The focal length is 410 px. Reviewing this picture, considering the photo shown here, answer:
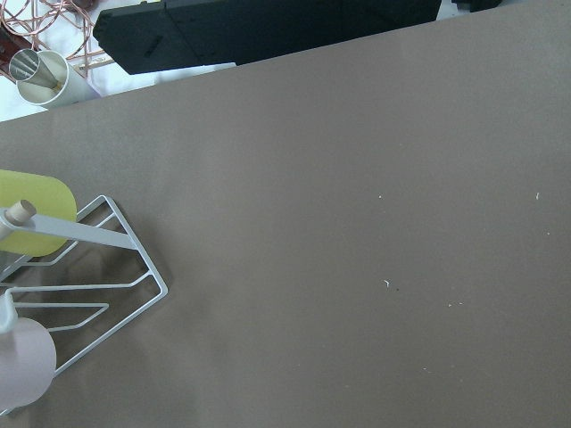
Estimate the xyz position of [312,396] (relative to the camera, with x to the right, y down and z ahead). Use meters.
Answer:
(0.026, 0.173, 0.399)

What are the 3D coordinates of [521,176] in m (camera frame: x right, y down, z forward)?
(0.229, -0.038, 0.404)

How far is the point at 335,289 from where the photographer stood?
413 mm

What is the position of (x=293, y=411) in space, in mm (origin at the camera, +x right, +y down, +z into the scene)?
(8, 188, 400)

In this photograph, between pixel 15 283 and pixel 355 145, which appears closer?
pixel 355 145

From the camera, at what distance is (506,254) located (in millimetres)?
394

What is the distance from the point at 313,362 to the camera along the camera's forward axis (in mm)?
405

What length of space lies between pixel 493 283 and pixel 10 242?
1.409 feet

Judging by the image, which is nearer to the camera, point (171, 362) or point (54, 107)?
point (171, 362)

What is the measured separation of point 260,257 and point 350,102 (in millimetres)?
190

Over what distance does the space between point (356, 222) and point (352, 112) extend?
0.388ft

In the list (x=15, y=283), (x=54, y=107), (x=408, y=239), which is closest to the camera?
(x=408, y=239)

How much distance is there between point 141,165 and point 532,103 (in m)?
0.417

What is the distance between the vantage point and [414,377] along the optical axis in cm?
38.8

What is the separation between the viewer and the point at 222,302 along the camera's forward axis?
1.406 feet

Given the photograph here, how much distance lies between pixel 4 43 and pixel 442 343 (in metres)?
0.645

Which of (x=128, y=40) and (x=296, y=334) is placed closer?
(x=296, y=334)

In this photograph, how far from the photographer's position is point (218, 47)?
51.3cm

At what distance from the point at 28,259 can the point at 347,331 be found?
0.359 m

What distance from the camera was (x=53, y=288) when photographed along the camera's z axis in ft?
1.113

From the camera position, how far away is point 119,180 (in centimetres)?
47.1

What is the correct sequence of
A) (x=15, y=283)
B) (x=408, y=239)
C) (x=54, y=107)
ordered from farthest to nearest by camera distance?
(x=54, y=107) > (x=15, y=283) > (x=408, y=239)

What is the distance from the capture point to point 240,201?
44.4 cm
